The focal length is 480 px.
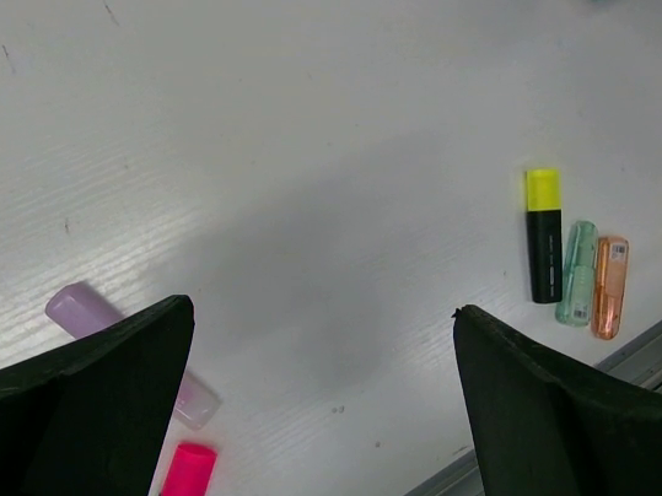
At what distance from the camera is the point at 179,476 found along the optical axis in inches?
11.53

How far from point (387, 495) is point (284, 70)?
0.308 m

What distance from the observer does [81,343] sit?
0.345 feet

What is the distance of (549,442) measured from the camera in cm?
8.1

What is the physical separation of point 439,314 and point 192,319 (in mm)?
238

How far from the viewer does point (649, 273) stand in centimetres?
41.1

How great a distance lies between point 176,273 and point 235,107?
0.115 metres

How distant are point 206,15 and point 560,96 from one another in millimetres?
279

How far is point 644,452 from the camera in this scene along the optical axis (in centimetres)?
5.6

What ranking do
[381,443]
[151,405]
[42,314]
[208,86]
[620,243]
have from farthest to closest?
[620,243] > [381,443] > [208,86] > [42,314] > [151,405]

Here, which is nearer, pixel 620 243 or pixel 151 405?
pixel 151 405

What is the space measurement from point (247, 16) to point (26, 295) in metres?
0.224

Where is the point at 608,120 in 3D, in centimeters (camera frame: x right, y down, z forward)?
(23.5, -10.7, 40.2)

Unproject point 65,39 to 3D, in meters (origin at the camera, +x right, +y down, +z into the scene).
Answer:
(-0.160, -0.126, 0.294)

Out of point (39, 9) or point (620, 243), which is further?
point (620, 243)

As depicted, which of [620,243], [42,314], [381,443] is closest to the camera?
[42,314]

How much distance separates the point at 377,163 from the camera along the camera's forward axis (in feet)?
1.135

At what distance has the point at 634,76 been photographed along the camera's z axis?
1.347ft

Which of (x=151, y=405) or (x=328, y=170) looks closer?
(x=151, y=405)

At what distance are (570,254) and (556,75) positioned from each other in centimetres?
14.6

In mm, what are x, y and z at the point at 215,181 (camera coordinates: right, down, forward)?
(-75, -43, 316)

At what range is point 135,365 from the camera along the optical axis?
0.111 m

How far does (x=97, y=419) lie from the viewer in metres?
0.094
